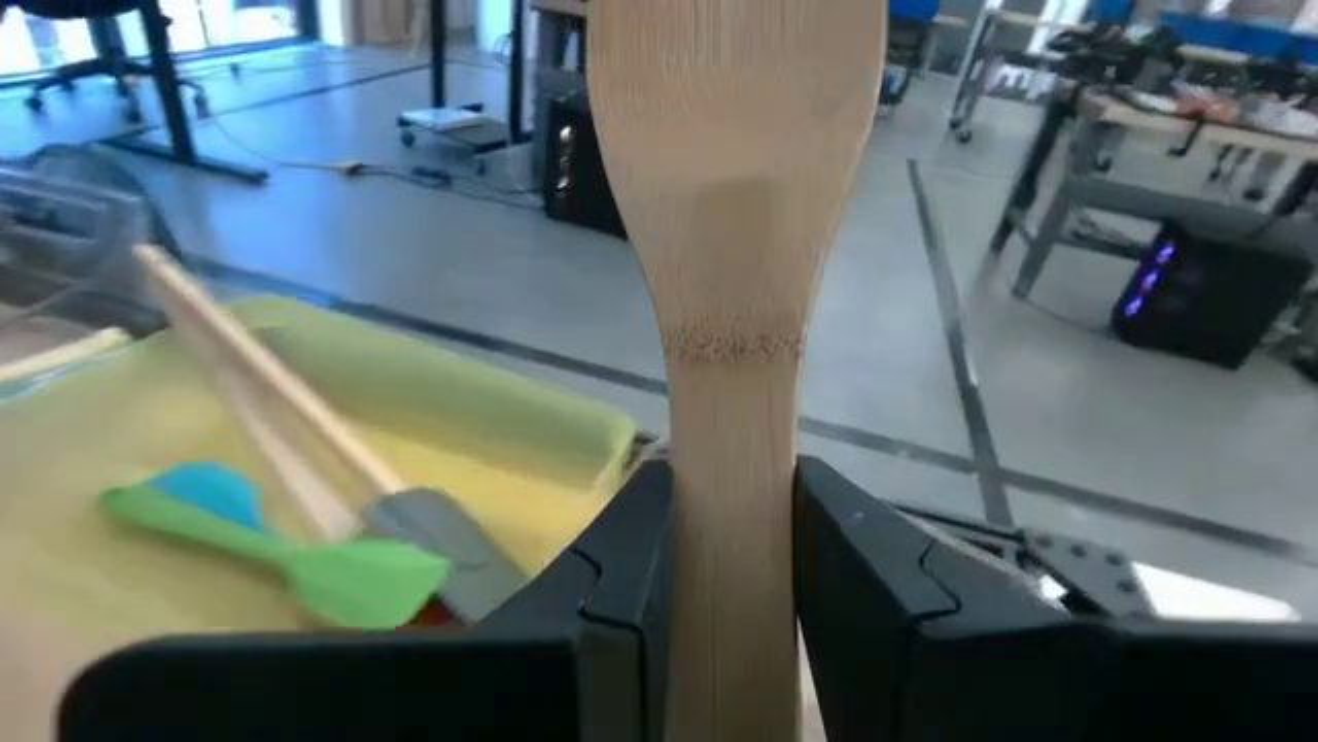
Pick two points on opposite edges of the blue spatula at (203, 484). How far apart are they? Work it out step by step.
True size ≈ 5.3 cm
Edge pixels: (168, 471), (262, 507)
Size in pixels = √((262 − 168)² + (507 − 471)²) = 101 px
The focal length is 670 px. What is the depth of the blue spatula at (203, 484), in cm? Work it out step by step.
Distance = focal length × true size ÷ size in pixels = 670 × 5.3 ÷ 101 = 35.2 cm
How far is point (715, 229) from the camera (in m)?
0.091
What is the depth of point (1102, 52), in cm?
260.3
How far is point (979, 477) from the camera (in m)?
1.837
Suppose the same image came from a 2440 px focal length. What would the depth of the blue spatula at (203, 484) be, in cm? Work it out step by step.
Distance = focal length × true size ÷ size in pixels = 2440 × 5.3 ÷ 101 = 128.0 cm
